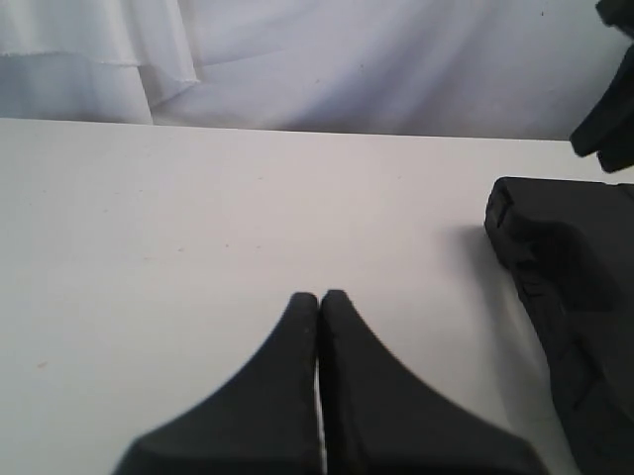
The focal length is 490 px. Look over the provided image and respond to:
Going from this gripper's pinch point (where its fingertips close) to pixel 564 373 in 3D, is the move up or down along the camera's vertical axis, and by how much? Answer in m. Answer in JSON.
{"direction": "down", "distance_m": 0.063}

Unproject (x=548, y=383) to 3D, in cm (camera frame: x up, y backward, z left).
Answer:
(-11.3, -33.1, -15.7)

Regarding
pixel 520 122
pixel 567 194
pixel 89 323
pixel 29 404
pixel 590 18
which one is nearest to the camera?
pixel 29 404

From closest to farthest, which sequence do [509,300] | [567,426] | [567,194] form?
[567,426], [509,300], [567,194]

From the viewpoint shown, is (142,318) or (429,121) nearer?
(142,318)

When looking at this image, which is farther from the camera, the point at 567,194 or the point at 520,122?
the point at 520,122

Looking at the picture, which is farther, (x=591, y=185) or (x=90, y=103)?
(x=90, y=103)

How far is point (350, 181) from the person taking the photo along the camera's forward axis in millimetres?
569

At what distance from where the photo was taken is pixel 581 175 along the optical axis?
58.9 centimetres

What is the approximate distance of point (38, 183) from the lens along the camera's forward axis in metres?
0.56

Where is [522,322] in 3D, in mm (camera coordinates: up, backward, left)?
(-82, -378, -159)

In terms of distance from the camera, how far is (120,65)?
29.58 inches

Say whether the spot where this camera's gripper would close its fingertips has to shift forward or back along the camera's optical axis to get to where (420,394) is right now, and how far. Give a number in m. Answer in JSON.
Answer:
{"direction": "back", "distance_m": 0.048}

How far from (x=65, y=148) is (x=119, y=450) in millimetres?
460

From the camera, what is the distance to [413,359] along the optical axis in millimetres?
346

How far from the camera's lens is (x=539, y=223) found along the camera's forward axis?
393 mm

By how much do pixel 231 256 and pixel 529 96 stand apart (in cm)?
62.9

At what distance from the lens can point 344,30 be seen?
76.5 centimetres

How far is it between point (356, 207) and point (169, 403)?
279mm

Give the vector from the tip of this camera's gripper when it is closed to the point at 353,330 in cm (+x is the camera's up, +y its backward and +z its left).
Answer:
(1.0, 2.5, -0.6)

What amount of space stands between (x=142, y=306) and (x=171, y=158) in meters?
0.27

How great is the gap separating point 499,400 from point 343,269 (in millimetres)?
162

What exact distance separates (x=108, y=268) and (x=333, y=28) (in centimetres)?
52.2

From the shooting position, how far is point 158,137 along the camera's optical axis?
0.67 meters

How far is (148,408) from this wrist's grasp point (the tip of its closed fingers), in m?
0.24

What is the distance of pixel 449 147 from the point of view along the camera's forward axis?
2.144 feet

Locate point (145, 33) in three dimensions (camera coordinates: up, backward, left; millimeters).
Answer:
(284, -765, 265)
